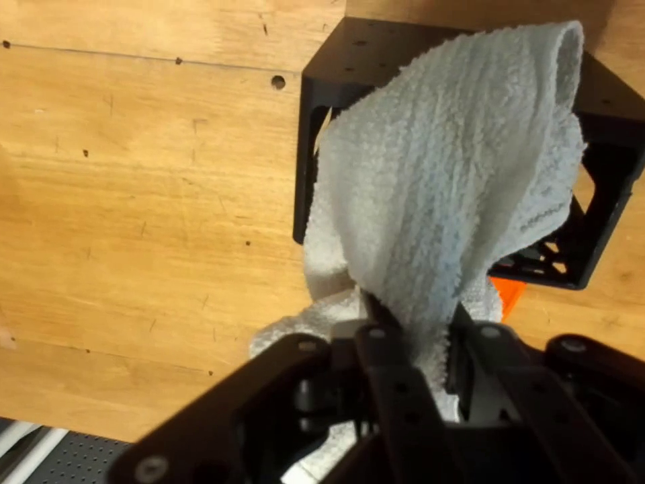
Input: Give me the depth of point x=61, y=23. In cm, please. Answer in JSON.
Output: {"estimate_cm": 33.2}
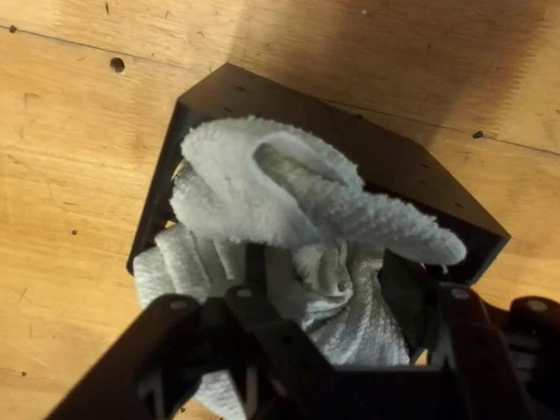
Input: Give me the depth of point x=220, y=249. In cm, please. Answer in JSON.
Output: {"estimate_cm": 16.5}
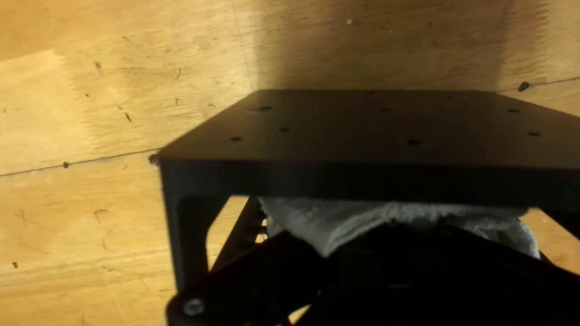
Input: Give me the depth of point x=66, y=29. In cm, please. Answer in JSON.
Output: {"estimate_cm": 21.1}
